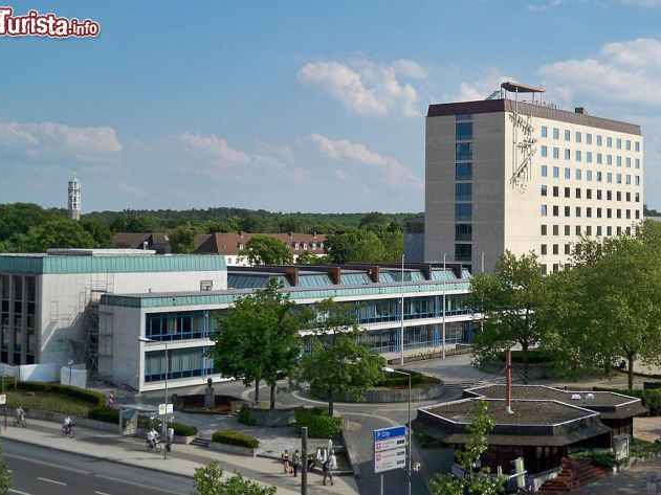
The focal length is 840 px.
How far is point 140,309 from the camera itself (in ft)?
222

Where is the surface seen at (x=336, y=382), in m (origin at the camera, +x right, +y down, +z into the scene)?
(0.41, 8.90, 55.10)

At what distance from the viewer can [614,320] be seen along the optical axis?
64.0 m

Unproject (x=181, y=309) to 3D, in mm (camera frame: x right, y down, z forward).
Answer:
(-12567, 5221, 70528)

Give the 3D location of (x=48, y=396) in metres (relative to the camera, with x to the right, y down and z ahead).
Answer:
(-21.48, 11.34, 63.50)

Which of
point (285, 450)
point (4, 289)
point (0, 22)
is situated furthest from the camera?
point (4, 289)

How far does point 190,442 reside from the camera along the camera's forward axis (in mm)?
54010

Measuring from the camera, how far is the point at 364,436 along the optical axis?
5494 centimetres

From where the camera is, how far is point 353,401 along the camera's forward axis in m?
66.2

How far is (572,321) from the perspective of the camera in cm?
6663

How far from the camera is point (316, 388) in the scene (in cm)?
5649

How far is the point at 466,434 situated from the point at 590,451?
9.97 meters

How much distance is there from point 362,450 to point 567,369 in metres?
21.1

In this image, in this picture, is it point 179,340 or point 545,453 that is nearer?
point 545,453

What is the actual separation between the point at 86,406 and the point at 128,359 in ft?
29.2

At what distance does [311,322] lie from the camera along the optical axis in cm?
5974

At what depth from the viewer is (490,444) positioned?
44616 millimetres

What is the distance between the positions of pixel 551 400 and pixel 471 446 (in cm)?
2431

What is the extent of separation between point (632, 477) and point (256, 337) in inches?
999

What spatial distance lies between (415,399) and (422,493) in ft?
71.2

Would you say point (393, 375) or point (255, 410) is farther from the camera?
point (393, 375)

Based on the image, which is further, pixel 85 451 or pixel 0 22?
pixel 0 22

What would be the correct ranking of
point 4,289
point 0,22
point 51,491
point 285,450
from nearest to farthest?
point 51,491
point 285,450
point 0,22
point 4,289
